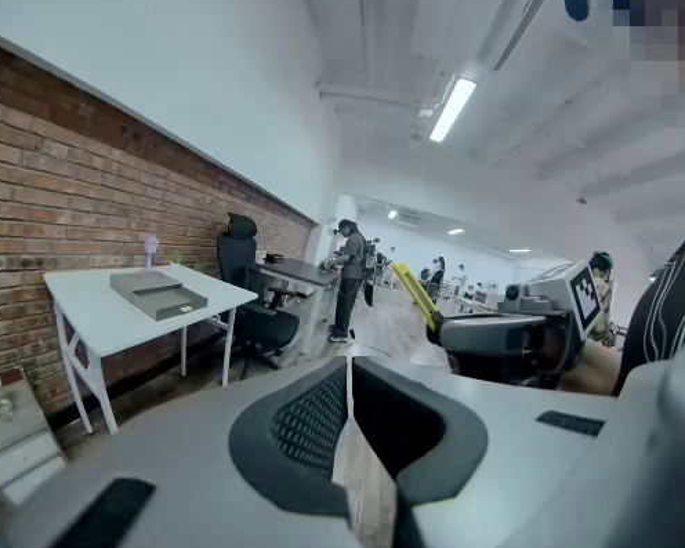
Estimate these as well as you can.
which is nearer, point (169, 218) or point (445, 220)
Point (169, 218).

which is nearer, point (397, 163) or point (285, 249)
Point (285, 249).

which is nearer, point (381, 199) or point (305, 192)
Point (305, 192).

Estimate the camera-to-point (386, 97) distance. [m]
1.77 metres.

